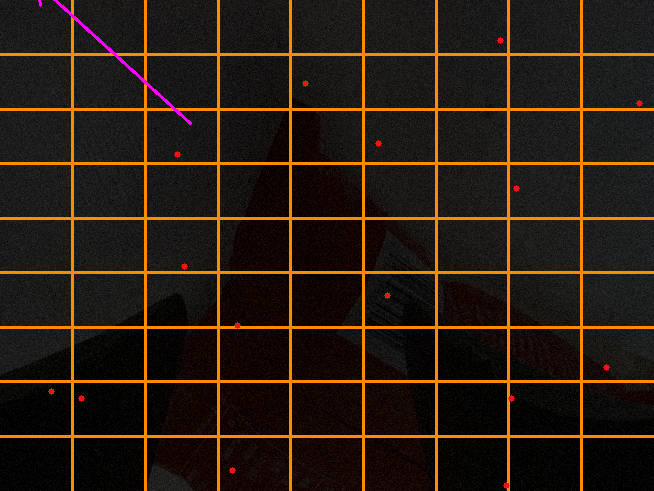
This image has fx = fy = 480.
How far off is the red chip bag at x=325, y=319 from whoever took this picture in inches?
Close to 6.6 in.
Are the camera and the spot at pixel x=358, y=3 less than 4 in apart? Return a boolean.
False
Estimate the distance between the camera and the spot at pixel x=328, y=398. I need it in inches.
It's about 6.8 in away.
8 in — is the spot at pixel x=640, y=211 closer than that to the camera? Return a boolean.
False
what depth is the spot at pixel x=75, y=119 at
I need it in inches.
I'd say 8.0 in.
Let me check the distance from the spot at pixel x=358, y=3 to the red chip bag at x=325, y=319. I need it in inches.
5.4 in or so.
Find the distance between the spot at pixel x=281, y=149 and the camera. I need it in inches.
Approximately 7.2 in.
